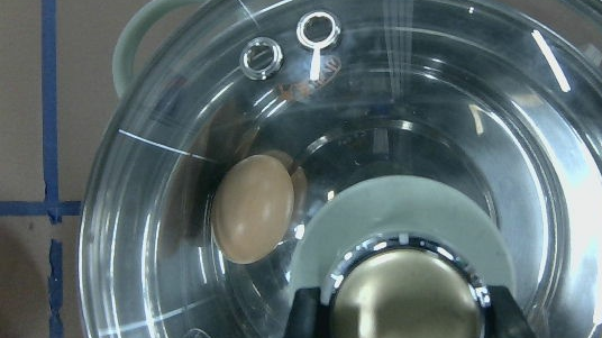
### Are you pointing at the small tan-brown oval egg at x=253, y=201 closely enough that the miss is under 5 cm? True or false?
false

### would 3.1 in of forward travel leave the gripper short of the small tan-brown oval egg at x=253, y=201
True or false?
true

